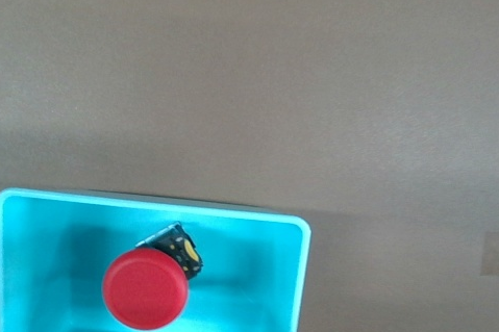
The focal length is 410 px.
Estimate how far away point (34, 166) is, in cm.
25.6
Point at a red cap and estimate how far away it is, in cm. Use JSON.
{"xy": [144, 287], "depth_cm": 19.2}
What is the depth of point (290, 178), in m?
0.256
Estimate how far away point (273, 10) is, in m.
0.236
